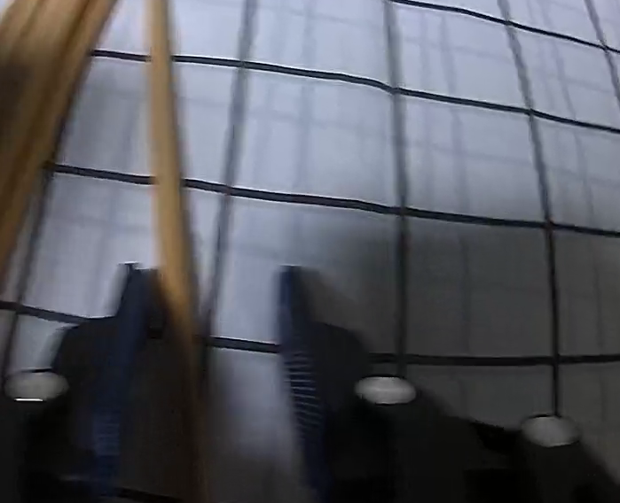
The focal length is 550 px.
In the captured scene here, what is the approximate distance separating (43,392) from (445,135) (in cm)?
12.8

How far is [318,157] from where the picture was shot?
14.6cm

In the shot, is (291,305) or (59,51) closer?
(291,305)

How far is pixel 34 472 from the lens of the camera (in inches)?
2.55

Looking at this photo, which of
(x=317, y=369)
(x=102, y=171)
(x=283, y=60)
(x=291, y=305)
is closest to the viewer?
(x=317, y=369)

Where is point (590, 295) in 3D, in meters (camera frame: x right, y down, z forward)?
(0.085, 0.016, 0.149)

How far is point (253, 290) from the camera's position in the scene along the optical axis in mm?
132

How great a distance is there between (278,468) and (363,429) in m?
0.048

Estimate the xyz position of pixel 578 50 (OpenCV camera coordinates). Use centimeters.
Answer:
(10.6, -7.0, 18.1)

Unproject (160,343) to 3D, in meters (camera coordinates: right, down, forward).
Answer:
(-0.034, 0.022, 0.123)

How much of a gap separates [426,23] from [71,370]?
152 mm

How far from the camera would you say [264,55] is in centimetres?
15.3

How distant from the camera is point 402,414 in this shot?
0.081 metres

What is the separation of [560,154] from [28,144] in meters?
0.160

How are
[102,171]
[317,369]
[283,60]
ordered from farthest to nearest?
[283,60], [102,171], [317,369]

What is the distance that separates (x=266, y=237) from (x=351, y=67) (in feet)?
0.198

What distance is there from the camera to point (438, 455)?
0.073 m

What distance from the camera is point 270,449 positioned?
12.1 centimetres

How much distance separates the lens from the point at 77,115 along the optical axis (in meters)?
0.137

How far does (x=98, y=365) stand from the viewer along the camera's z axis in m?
0.085

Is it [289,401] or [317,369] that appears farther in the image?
[289,401]

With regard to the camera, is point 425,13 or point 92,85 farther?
point 425,13

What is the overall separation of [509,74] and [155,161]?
11.9 centimetres
